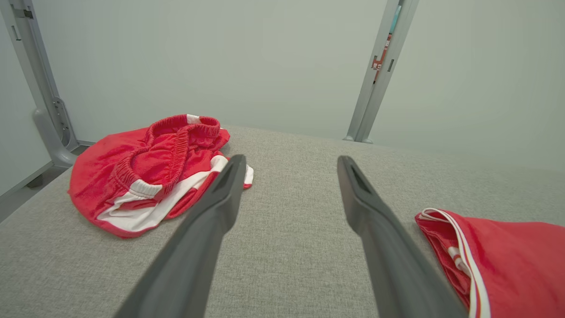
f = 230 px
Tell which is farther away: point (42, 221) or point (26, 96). Point (26, 96)
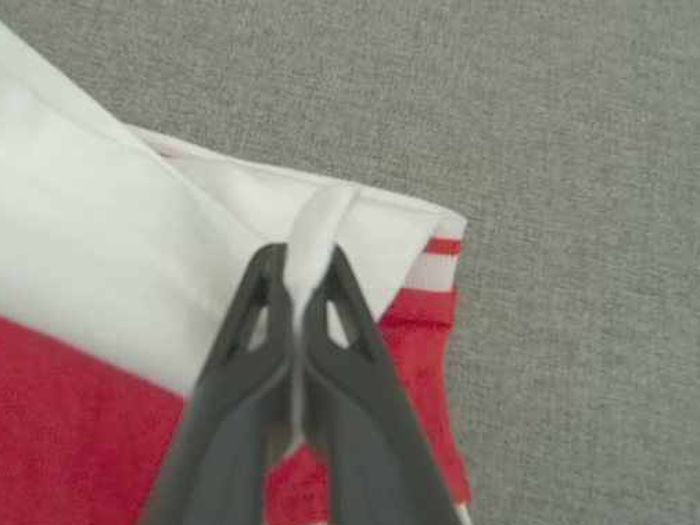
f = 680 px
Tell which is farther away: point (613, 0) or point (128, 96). Point (613, 0)
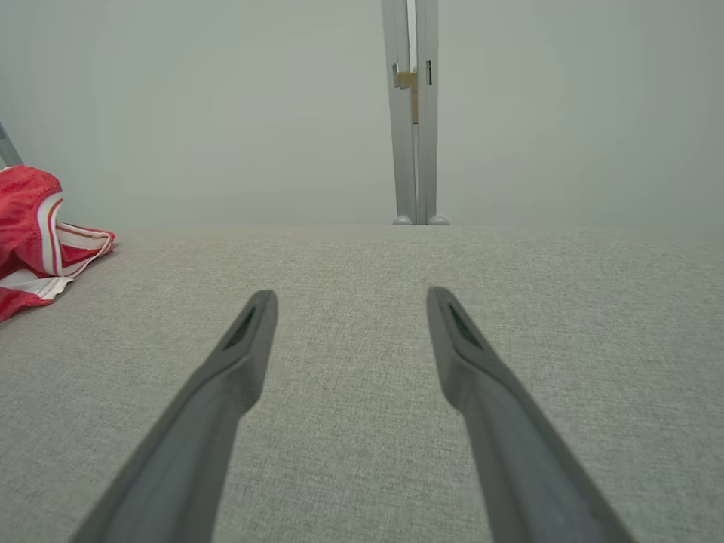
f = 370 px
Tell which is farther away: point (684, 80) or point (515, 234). Point (684, 80)
